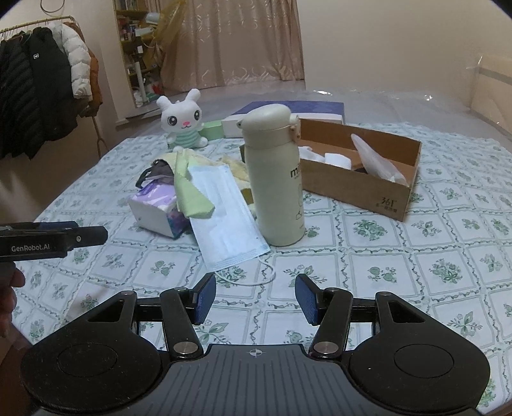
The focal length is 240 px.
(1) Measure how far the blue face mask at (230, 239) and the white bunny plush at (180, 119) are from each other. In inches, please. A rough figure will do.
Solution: 17 inches.
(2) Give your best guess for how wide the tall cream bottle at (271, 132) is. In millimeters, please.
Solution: 62 millimeters.
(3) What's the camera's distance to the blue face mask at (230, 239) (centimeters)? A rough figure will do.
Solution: 32 centimeters.
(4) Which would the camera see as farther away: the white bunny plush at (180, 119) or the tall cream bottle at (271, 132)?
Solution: The white bunny plush.
